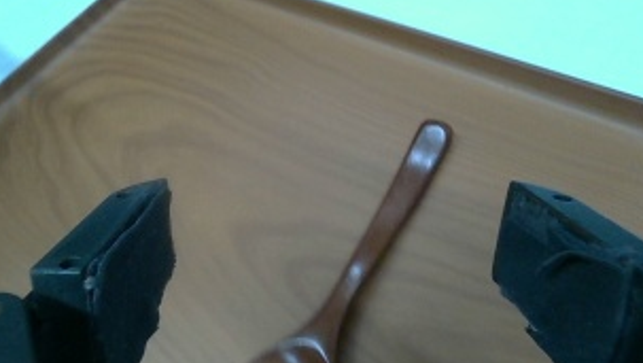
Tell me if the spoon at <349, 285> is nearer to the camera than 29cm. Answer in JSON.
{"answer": true}
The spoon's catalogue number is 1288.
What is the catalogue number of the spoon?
1288
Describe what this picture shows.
A glossy dark brown spoon lies on a wood-grain surface with a raised edge, with two dark gripper fingers at the sides of the view.
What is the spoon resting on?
The spoon is on a brown wood-grain surface.
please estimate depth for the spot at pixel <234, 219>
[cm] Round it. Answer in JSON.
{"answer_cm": 22}
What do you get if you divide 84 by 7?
12
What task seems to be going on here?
Getting ready to grasp a spoon
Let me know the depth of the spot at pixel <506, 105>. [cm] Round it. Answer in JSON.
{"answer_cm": 23}
